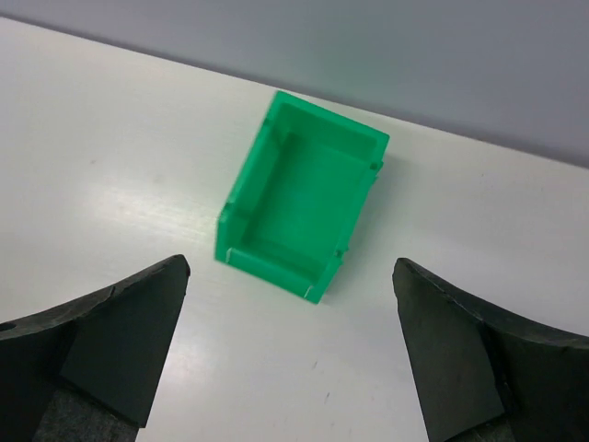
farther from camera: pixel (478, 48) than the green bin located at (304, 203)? nope
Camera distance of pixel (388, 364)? 39.8 cm
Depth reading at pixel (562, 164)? 41.8 cm
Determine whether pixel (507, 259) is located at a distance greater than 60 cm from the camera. nope
